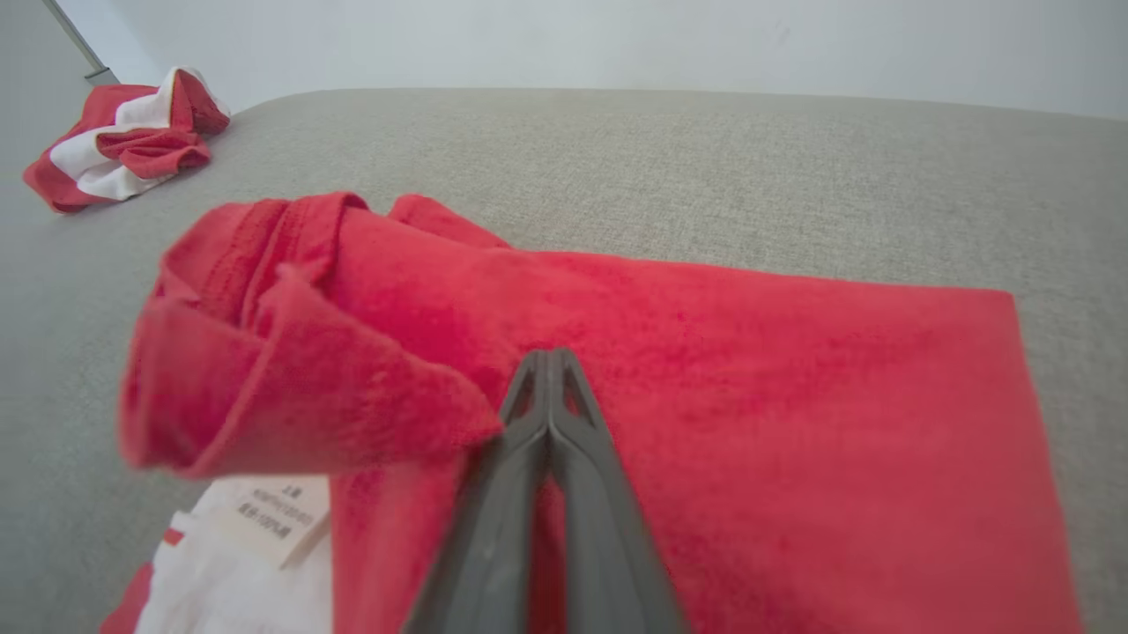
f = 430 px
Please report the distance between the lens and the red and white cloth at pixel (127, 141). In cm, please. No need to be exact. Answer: 30
